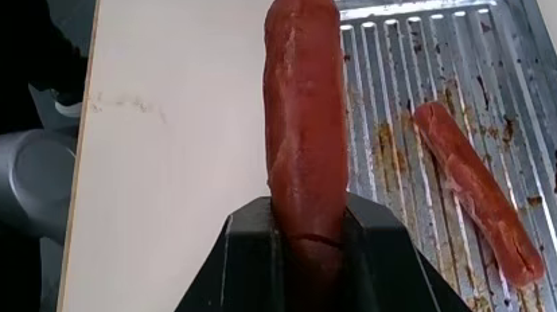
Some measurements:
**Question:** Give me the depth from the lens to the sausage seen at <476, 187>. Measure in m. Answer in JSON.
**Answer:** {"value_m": 0.228}

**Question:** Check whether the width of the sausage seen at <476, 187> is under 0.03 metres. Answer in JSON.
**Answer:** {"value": true}

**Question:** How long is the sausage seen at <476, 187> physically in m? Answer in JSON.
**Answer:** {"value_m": 0.090}

